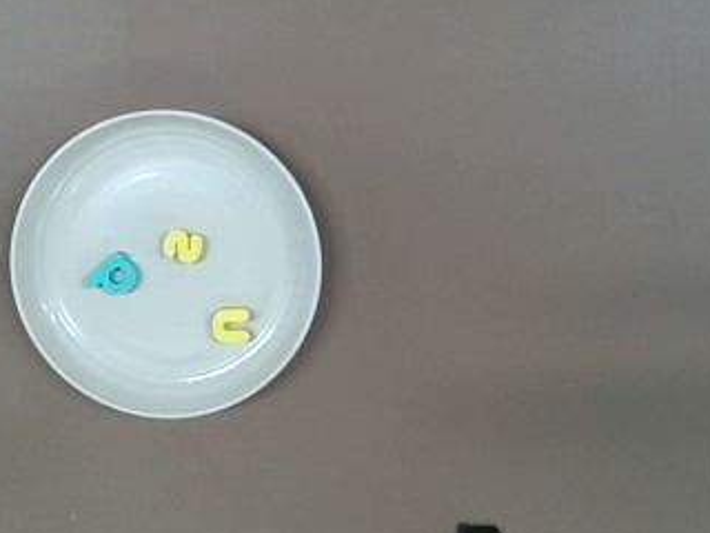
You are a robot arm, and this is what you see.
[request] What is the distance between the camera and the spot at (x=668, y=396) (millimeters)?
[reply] 593 millimeters.
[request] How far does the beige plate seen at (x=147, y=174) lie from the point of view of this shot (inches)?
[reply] 21.5 inches.
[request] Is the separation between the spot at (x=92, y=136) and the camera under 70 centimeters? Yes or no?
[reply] Yes.
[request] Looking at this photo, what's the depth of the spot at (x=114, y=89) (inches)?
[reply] 21.2 inches.
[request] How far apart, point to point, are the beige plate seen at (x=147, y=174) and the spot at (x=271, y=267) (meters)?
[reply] 0.101 meters.
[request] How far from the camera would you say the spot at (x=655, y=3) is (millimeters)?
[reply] 545 millimeters.
